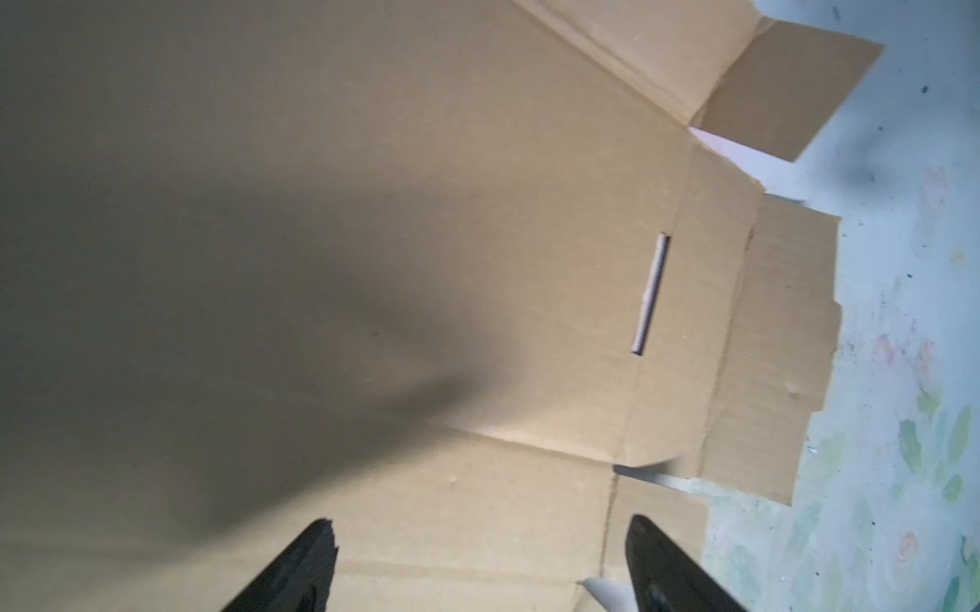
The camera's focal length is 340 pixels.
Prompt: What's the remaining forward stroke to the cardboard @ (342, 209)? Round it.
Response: 7 cm

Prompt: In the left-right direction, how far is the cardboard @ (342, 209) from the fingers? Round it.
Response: 5 cm to the left

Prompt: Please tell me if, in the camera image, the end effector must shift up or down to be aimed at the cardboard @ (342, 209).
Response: up

